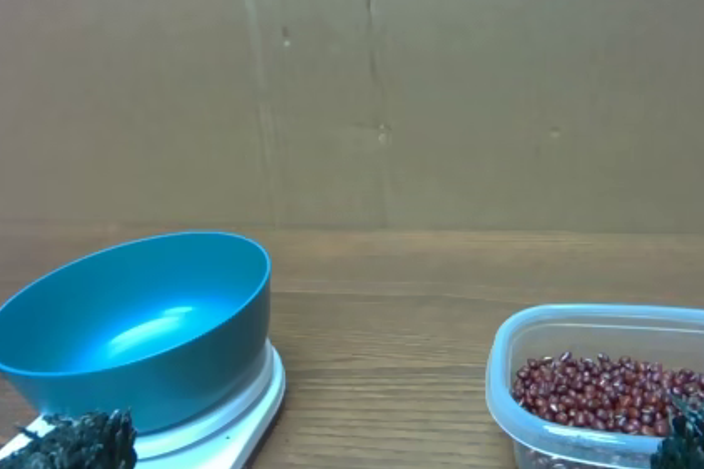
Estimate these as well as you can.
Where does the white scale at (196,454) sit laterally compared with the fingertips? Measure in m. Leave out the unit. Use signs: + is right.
-0.121
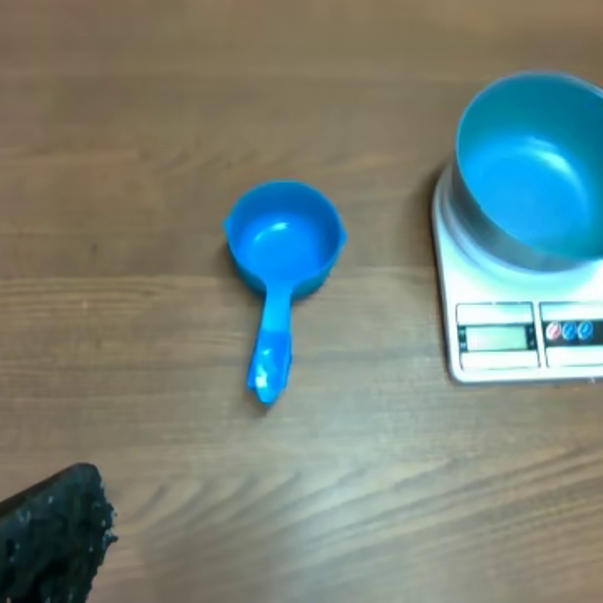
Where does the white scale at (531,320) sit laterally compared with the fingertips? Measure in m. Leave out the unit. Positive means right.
0.130
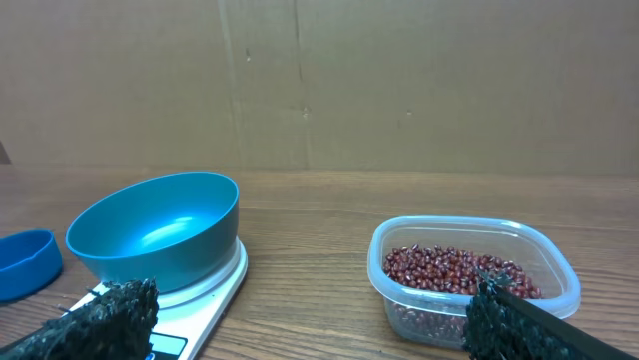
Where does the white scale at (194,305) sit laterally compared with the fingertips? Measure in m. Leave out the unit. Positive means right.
-0.121
